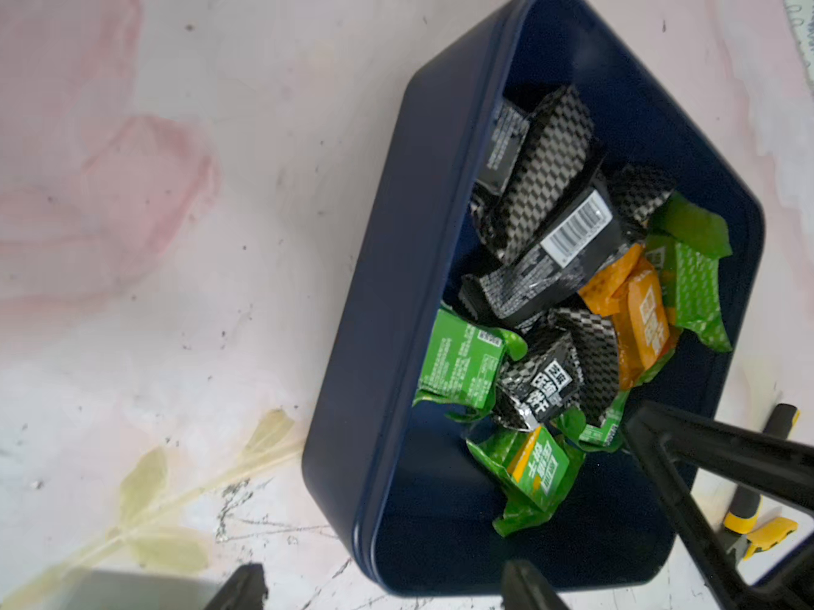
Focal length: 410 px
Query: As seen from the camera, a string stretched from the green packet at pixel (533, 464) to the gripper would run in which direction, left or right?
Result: left
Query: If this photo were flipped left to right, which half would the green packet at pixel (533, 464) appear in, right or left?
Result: left
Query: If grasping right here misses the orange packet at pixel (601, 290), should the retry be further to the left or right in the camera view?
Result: right
